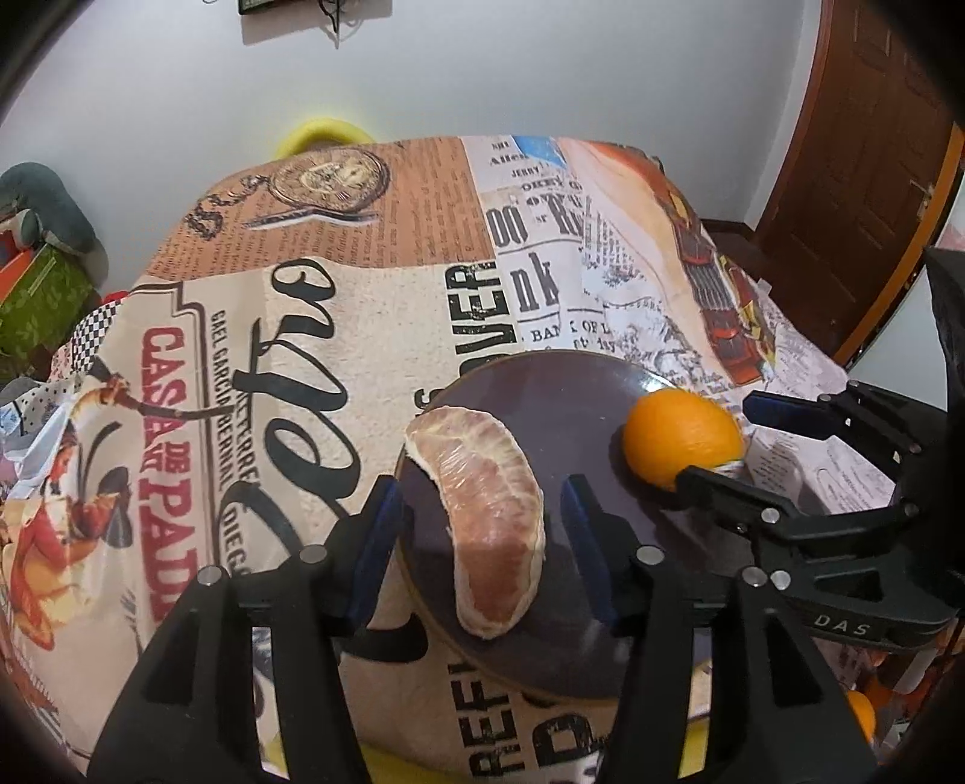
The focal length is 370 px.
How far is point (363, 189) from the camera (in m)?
0.316
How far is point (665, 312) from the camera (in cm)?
25.7
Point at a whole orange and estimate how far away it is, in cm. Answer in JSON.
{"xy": [681, 443], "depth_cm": 14.5}
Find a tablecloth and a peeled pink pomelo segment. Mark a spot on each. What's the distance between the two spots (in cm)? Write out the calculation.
Tablecloth: at (338, 337), depth ≈ 22.7 cm
Peeled pink pomelo segment: at (488, 518), depth ≈ 14.0 cm
Gap in the image plane ≈ 12.8 cm
Depth gap = 22.7 - 14.0 = 8.7 cm
Total distance = √(gap in the image plane² + depth gap²) = √(12.8² + 8.7²) = 15.5 cm
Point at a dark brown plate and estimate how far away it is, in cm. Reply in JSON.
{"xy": [543, 386], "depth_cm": 20.6}
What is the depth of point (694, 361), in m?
0.234
